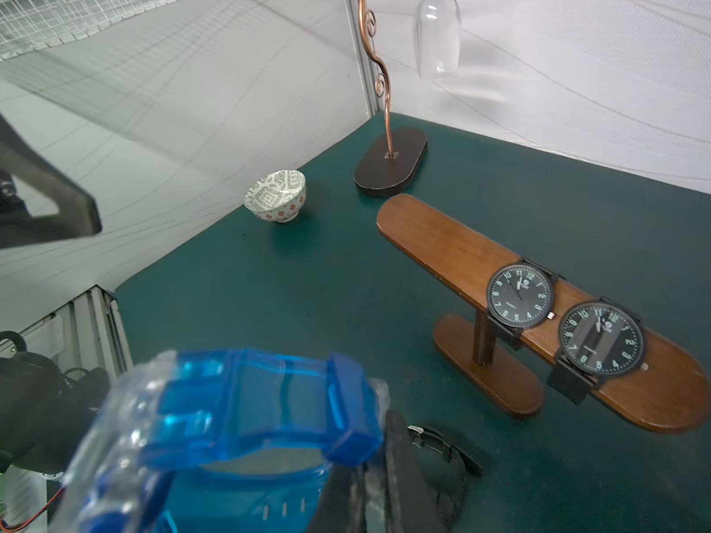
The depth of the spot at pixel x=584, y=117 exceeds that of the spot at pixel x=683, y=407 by 329 mm.
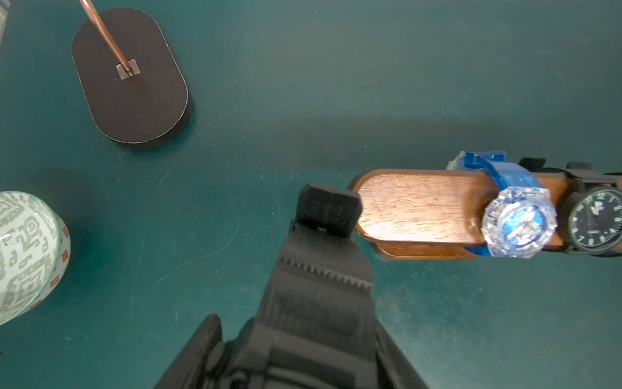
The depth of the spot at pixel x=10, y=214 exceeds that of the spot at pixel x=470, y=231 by 72 mm.
